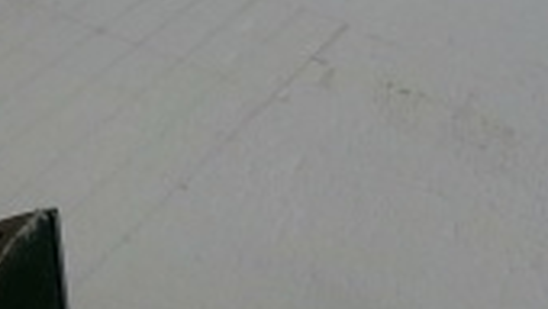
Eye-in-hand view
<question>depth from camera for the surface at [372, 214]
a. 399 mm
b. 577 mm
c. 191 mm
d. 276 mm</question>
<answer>c.</answer>
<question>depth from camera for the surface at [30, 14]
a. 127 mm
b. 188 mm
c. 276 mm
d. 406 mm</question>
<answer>c.</answer>
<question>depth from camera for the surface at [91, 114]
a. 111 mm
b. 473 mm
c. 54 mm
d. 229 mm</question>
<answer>d.</answer>
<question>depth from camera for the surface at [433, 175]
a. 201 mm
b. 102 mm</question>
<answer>a.</answer>
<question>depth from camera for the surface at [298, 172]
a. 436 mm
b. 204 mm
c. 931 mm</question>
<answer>b.</answer>
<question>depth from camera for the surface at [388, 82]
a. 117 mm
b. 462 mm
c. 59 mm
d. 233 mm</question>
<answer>d.</answer>
